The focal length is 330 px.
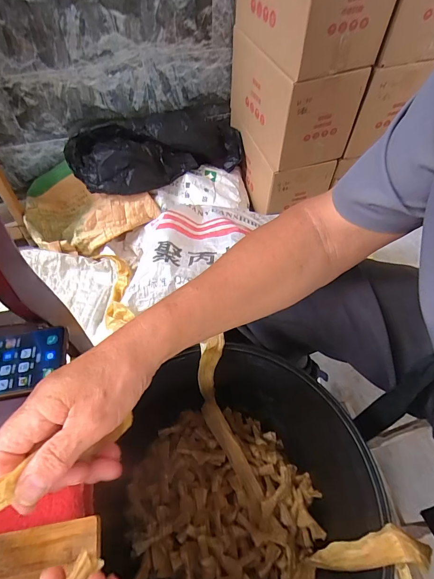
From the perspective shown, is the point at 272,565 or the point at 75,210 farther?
the point at 75,210

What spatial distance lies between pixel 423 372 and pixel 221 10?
1124 millimetres

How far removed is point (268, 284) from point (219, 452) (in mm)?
375

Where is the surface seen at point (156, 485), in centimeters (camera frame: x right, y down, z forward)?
(-9.7, 30.2, 53.1)

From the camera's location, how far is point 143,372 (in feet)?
0.820

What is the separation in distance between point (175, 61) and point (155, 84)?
0.090 meters

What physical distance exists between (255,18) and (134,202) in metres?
0.606

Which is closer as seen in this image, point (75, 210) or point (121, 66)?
point (121, 66)

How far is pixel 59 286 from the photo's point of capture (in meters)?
0.943

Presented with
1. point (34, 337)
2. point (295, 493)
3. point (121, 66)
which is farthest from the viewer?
point (121, 66)

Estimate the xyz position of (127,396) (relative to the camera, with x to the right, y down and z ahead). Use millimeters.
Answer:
(-65, 76, 240)

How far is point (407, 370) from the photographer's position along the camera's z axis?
407 mm

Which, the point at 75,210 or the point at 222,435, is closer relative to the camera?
the point at 222,435

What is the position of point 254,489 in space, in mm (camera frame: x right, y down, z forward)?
(56, 312, 548)

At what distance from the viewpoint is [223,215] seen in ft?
2.898

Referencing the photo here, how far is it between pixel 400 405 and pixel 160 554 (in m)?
0.380

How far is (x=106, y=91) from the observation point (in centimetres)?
93.2

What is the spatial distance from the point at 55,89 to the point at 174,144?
14.28 inches

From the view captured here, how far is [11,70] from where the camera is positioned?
30.57 inches

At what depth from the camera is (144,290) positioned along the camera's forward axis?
2.207 feet

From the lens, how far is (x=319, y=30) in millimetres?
658

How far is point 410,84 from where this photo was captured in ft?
2.738

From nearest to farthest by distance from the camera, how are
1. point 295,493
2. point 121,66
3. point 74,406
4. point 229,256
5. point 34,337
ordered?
point 74,406
point 229,256
point 34,337
point 295,493
point 121,66
